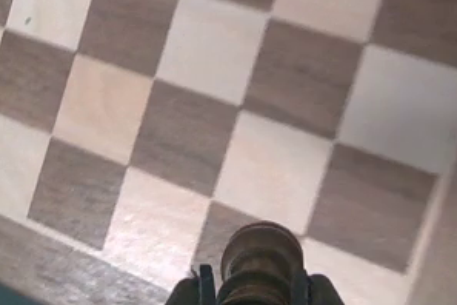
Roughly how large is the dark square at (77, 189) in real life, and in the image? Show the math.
Actual size ≈ 2.9 cm
Edge pixels: (63, 234), (90, 153)
Apparent size = √((90 − 63)² + (234 − 153)²) = 85 px
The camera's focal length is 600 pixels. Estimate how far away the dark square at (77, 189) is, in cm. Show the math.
Depth = focal length × actual size ÷ apparent size = 600 × 2.9 ÷ 85 = 20.5 cm
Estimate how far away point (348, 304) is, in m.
0.173
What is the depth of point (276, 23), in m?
0.183
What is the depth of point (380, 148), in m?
0.172
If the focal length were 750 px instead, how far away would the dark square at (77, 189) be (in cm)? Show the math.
Depth = focal length × actual size ÷ apparent size = 750 × 2.9 ÷ 85 = 25.6 cm
